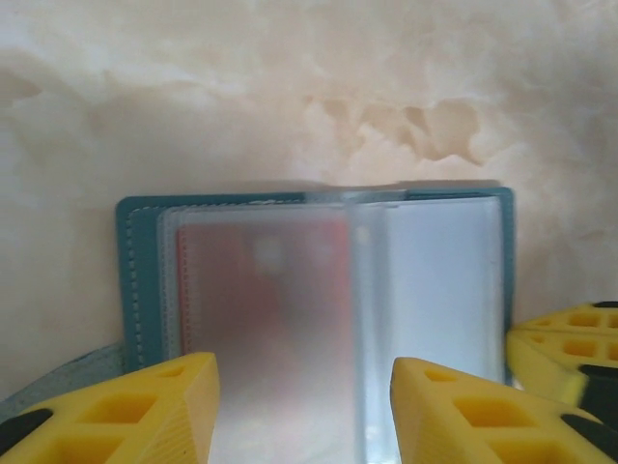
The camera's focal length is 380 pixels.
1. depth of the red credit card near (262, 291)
Approximately 11.6 centimetres
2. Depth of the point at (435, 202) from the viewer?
Approximately 14.9 centimetres
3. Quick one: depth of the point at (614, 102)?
Approximately 20.8 centimetres
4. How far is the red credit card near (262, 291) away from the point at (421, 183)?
Approximately 8.0 centimetres
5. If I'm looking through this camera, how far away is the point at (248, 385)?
Approximately 11.4 centimetres
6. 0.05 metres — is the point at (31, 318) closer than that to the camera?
No
